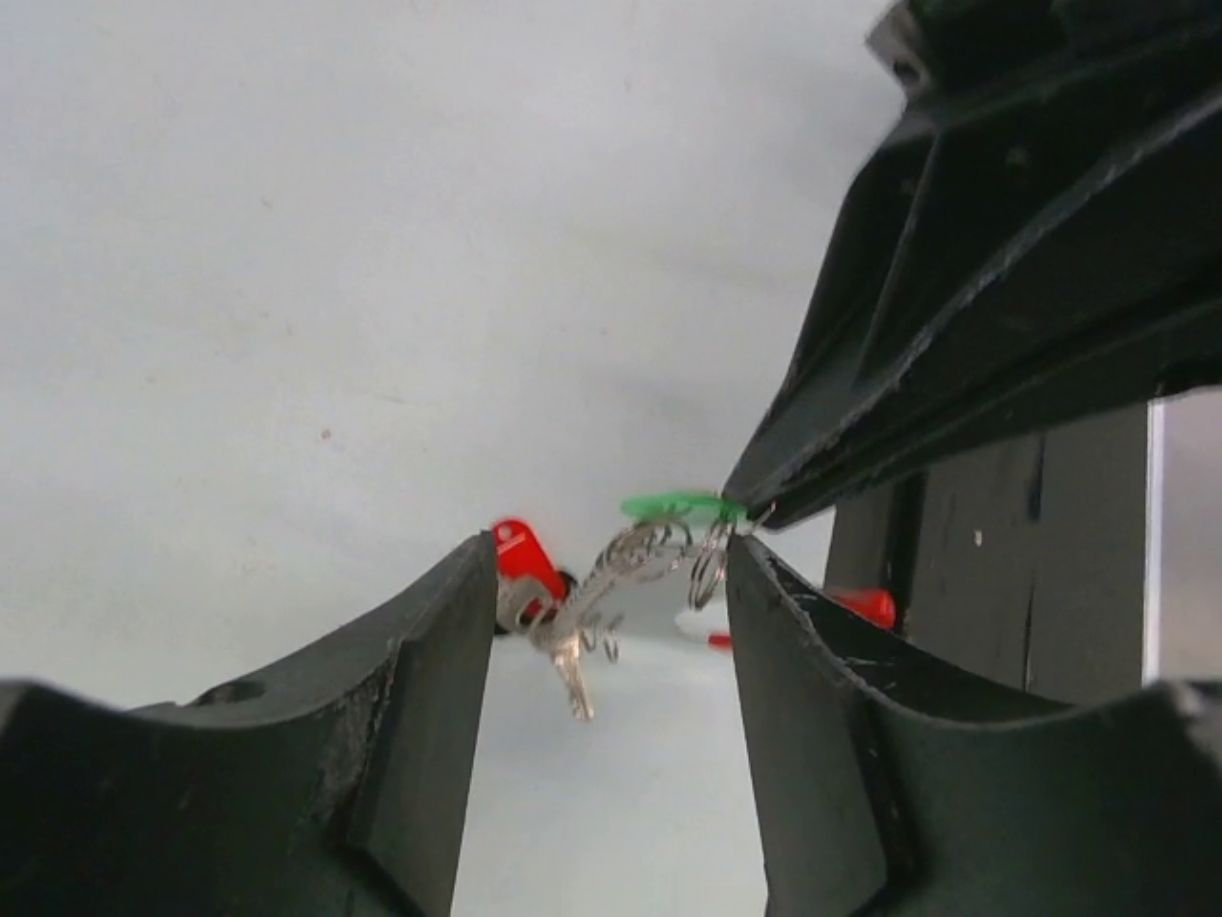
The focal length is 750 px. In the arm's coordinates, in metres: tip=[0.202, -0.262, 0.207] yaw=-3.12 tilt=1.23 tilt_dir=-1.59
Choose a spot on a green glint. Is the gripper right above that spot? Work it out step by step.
Green glint: pixel (694, 505)
Spot straight below the gripper: (573, 652)
Gap right in the picture ≈ 0.019 m
Gap up in the picture ≈ 0.012 m
Picture right, in the arm's axes = (cos(yaw), sin(yaw)) = (cos(-3.12), sin(-3.12)) = (-1.000, -0.022)
Picture up, in the arm's axes = (-sin(yaw), cos(yaw)) = (0.022, -1.000)
Move = gap right × picture right + gap up × picture up = 0.019 × (-1.000, -0.022) + 0.012 × (0.022, -1.000) = (-0.019, -0.012) m
Target = tip + move = (0.202, -0.262) + (-0.019, -0.012) = (0.183, -0.274) m
Length of the move = √((-0.019)² + (-0.012)²) = 0.022 m
Lined up (within 0.02 m)? 0.022 ≥ 0.02, so no
